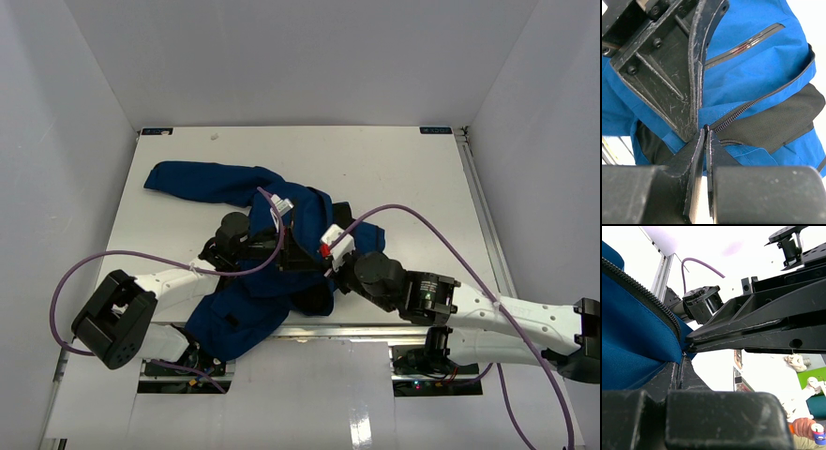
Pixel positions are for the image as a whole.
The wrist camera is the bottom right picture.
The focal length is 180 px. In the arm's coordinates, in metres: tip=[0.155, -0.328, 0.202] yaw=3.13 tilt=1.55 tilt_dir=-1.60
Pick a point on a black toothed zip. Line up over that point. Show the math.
Black toothed zip: pixel (635, 290)
Going straight down, the gripper lands at: (681, 360)
Offset right in the picture ≈ -0.060 m
Offset up in the picture ≈ 0.021 m
Picture right, in the arm's axes = (cos(yaw), sin(yaw)) = (cos(3.13), sin(3.13)) = (-1.000, 0.012)
Picture up, in the arm's axes = (-sin(yaw), cos(yaw)) = (-0.012, -1.000)
Move = offset right × picture right + offset up × picture up = -0.060 × (-1.000, 0.012) + 0.021 × (-0.012, -1.000) = (0.060, -0.022) m
Goal = tip + move = (0.155, -0.328) + (0.060, -0.022) = (0.215, -0.350) m
Distance to move = √(0.060² + (-0.022)²) = 0.064 m
Lined up already (within 0.02 m)? 0.064 ≥ 0.02, so no
